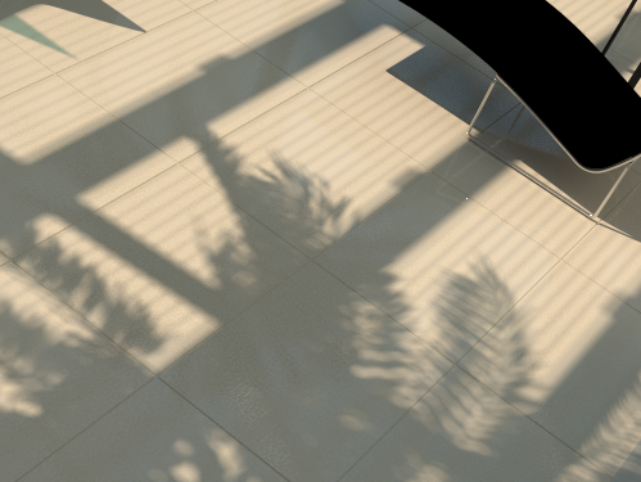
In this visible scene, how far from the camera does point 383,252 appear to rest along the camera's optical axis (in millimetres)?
5488

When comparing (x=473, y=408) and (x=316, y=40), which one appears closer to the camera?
(x=473, y=408)

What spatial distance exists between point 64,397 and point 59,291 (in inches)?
22.8

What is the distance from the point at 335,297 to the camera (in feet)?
16.9

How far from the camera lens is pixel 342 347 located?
490 centimetres

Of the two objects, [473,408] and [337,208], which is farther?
[337,208]

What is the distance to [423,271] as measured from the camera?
5.48 metres

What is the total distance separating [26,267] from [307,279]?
4.21 ft

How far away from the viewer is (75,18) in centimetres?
614

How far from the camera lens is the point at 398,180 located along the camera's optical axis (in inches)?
235

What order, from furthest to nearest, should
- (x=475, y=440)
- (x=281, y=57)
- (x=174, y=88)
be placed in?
(x=281, y=57)
(x=174, y=88)
(x=475, y=440)

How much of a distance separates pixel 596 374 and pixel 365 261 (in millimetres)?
1185

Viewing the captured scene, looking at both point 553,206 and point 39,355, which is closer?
point 39,355

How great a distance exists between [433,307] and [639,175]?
6.67 feet

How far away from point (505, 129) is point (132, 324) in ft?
9.51

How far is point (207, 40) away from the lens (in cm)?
639

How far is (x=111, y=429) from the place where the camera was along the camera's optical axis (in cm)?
415

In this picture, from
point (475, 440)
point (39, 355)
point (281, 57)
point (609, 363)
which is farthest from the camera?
point (281, 57)

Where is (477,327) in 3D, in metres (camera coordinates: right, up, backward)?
(0.72, -0.40, -5.30)

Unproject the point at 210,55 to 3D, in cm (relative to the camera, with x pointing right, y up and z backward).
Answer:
(-61, 98, -628)

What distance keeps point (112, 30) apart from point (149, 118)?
0.75 metres

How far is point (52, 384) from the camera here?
4217 millimetres

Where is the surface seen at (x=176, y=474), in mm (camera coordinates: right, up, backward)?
(-531, -864, -4091)
